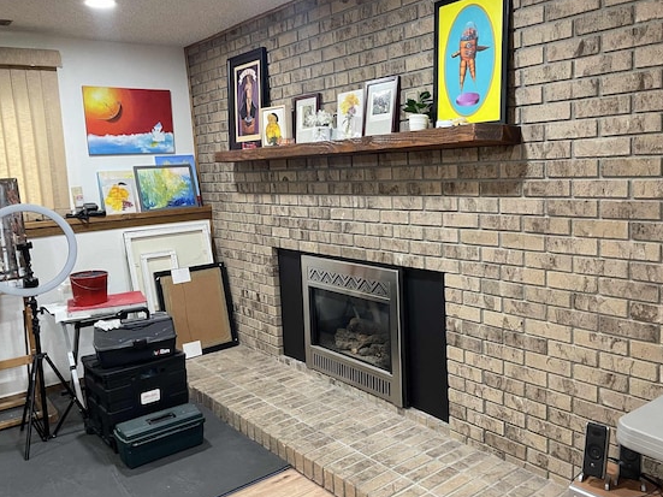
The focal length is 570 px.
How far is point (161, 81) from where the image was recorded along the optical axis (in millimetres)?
4338

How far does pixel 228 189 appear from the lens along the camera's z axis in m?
4.25

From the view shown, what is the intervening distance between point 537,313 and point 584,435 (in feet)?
1.60

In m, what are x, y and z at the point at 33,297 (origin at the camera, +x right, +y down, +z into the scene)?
(-1.69, 0.28, 3.30)

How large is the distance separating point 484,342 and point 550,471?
0.57 m

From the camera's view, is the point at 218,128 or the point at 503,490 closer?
the point at 503,490

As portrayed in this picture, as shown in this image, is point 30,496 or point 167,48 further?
point 167,48

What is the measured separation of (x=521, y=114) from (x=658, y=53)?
54 cm

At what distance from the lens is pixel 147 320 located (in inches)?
128

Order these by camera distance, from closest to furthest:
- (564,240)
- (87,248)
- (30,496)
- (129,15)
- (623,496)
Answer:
(623,496) → (564,240) → (30,496) → (129,15) → (87,248)

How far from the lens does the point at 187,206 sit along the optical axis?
4.41 meters

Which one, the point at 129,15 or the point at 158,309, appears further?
the point at 158,309

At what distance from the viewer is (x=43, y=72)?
3.84 meters

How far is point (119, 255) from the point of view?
164 inches

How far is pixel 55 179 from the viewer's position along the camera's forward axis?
13.0 feet

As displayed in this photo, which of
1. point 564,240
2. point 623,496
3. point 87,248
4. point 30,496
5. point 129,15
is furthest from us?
point 87,248

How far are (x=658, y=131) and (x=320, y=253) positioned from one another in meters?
2.02

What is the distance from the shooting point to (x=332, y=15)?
3099mm

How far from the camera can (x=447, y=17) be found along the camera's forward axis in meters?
2.46

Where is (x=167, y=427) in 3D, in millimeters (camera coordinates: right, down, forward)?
(-832, 912, 2964)

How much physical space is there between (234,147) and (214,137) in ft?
1.28

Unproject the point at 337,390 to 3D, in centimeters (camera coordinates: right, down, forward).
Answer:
(4, 83, 338)

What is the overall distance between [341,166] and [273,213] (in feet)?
2.58
